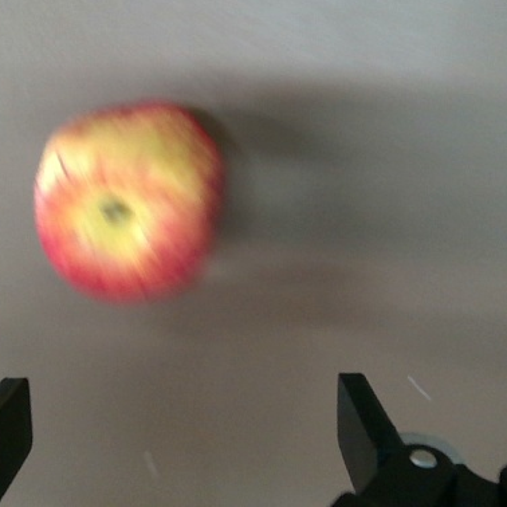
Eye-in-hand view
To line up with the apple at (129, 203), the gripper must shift left.
